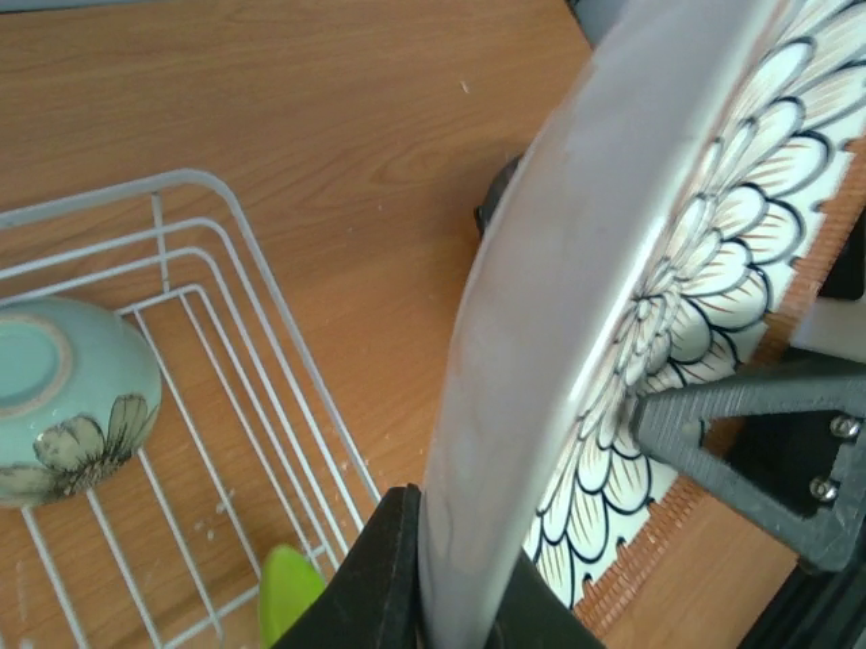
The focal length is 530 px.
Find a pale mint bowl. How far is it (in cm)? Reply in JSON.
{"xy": [79, 371], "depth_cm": 26.1}
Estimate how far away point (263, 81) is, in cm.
42.3
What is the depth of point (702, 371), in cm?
19.8
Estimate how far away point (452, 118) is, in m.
0.49
